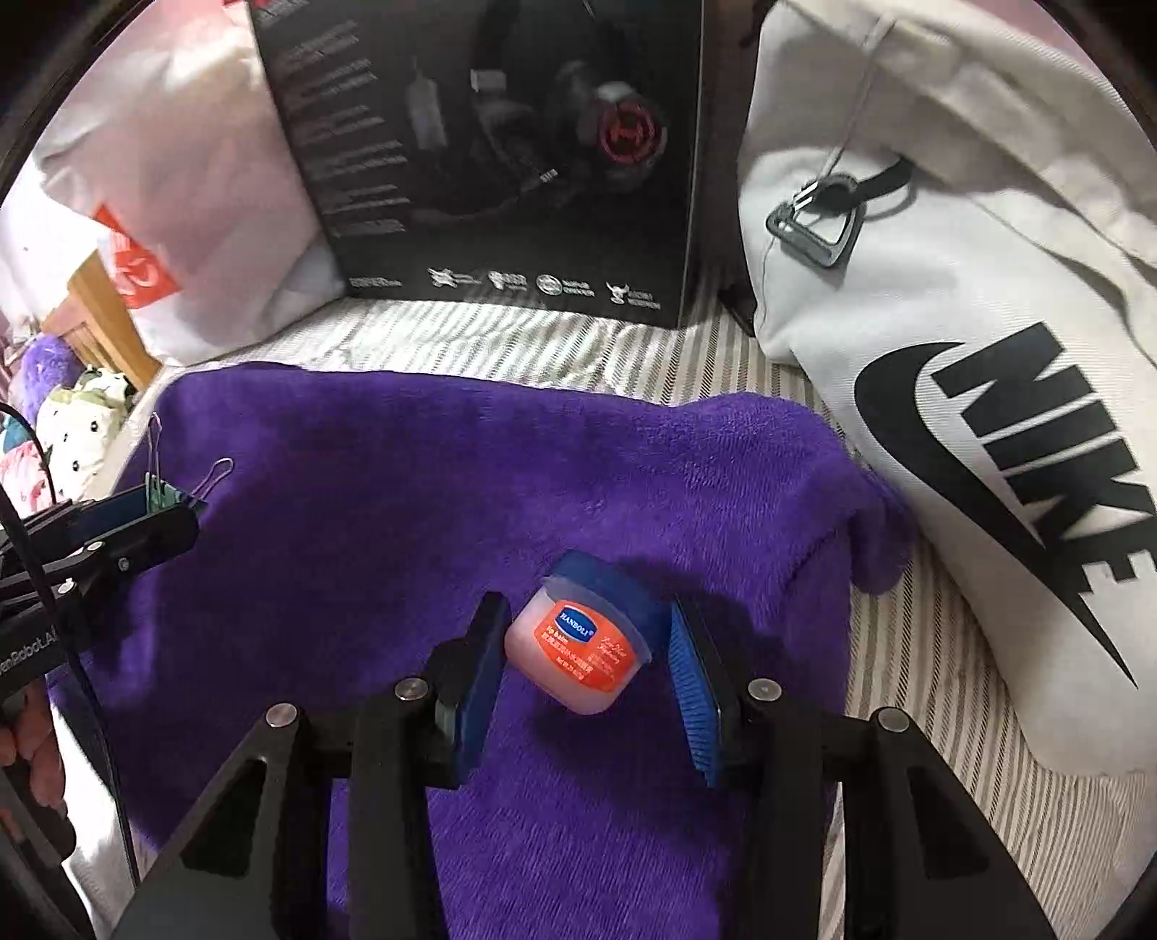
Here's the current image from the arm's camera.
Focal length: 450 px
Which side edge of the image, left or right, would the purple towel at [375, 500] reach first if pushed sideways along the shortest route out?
Left.
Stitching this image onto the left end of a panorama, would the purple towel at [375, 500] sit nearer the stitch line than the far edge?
No.
